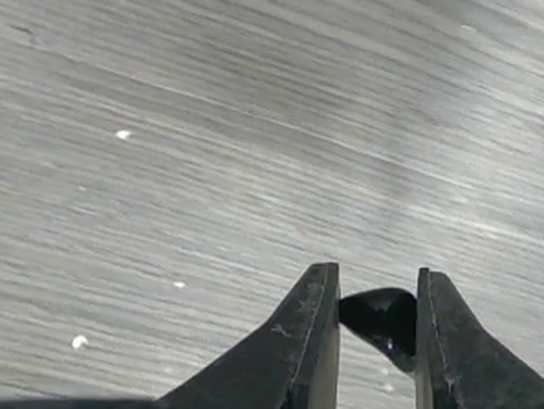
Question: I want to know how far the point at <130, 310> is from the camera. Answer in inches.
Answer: 8.1

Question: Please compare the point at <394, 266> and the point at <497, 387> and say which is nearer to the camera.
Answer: point at <497, 387>

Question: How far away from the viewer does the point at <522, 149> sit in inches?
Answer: 7.2

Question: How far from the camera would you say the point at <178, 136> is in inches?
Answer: 7.2

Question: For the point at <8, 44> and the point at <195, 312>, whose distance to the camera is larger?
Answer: point at <195, 312>

